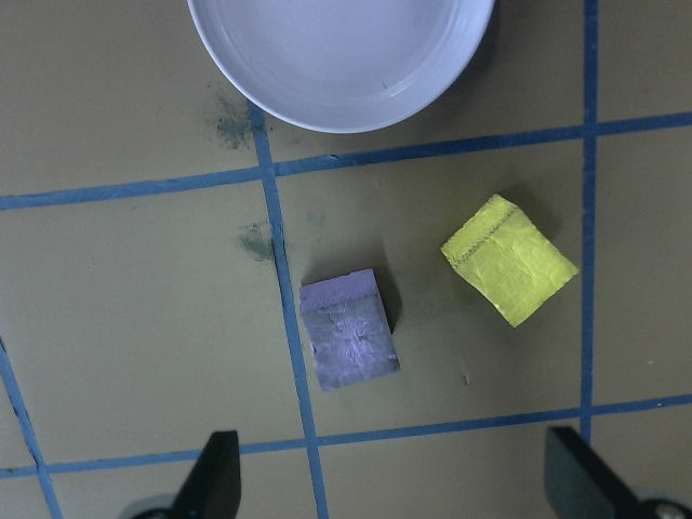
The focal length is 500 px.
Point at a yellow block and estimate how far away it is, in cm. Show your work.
Pixel: (498, 251)
Endpoints: (469, 221), (545, 299)
Size in the image = √((545 − 469)² + (299 − 221)²) = 109 px
Actual size ≈ 7.7 cm
Distance from the camera = focal length × actual size / size in the image = 500 × 7.7 / 109 = 35.3 cm
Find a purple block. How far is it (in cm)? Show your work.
Pixel: (342, 310)
Endpoints: (333, 279), (361, 380)
Size in the image = √((361 − 333)² + (380 − 279)²) = 105 px
Actual size ≈ 7.8 cm
Distance from the camera = focal length × actual size / size in the image = 500 × 7.8 / 105 = 37.1 cm
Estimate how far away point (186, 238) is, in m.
0.39
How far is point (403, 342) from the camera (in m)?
0.41
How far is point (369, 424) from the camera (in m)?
0.43
